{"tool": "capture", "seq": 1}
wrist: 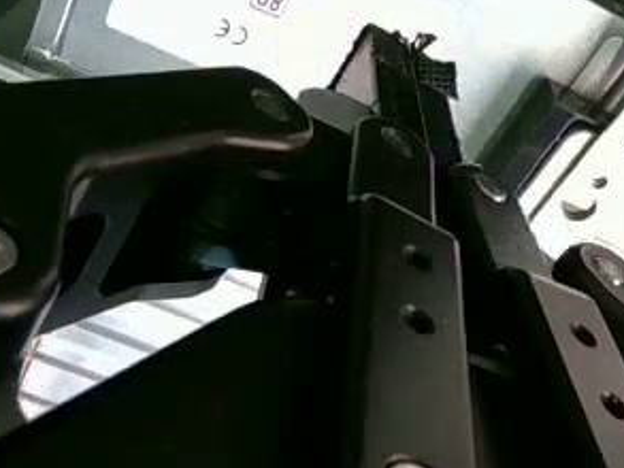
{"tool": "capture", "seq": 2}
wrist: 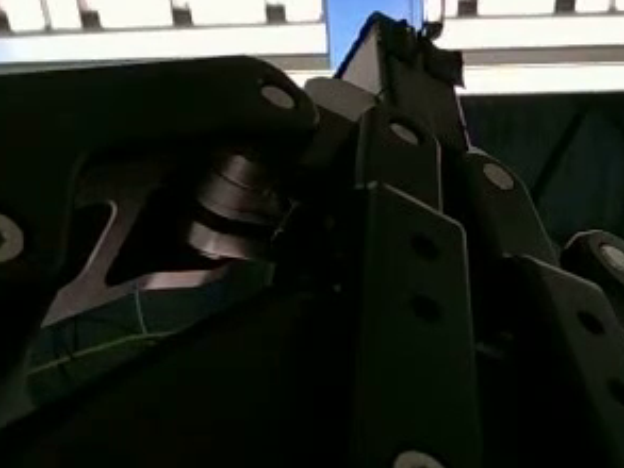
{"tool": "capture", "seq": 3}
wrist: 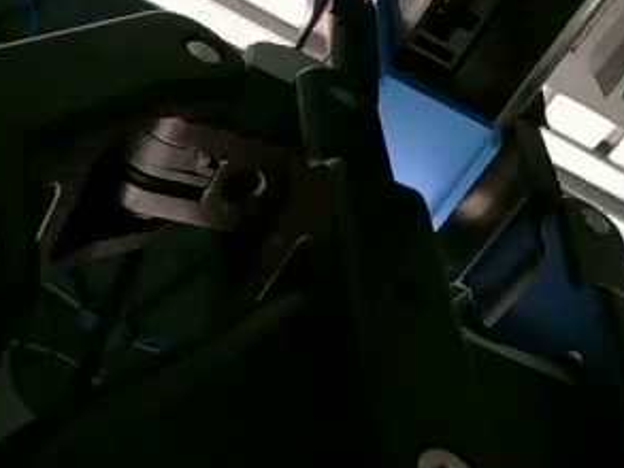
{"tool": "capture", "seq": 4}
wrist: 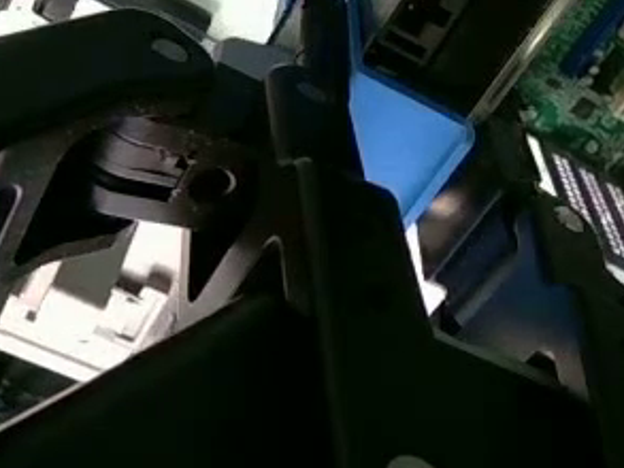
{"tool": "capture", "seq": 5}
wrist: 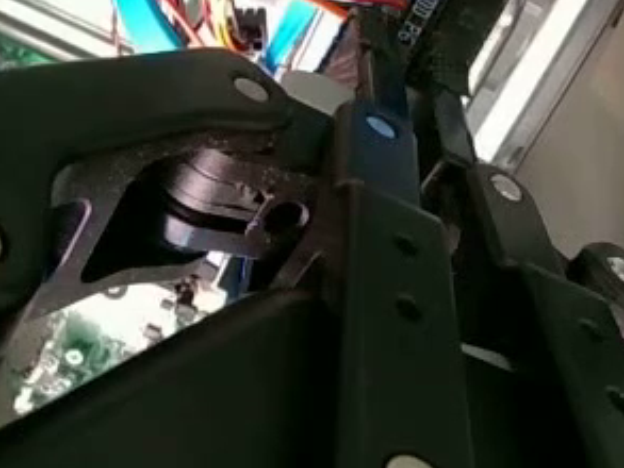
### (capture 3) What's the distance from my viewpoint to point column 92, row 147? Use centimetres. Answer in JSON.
{"value_cm": 9.5}

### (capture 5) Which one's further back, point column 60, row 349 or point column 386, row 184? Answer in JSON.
{"value": "point column 60, row 349"}

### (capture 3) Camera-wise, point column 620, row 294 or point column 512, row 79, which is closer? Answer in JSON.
{"value": "point column 620, row 294"}

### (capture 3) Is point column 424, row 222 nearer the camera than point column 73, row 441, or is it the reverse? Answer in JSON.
{"value": "point column 73, row 441"}

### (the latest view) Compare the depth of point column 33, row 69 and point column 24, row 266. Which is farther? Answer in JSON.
{"value": "point column 33, row 69"}

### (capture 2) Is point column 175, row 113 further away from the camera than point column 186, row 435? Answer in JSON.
{"value": true}

